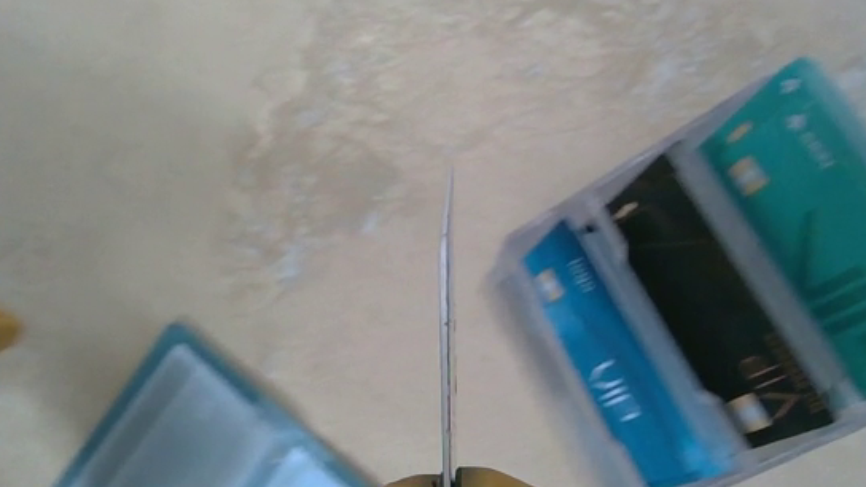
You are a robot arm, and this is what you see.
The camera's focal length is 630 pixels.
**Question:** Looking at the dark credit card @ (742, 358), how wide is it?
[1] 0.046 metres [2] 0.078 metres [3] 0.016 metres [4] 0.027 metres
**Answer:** 4

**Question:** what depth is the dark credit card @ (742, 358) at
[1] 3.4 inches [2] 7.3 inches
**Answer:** 2

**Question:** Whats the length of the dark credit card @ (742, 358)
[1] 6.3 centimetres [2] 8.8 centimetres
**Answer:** 2

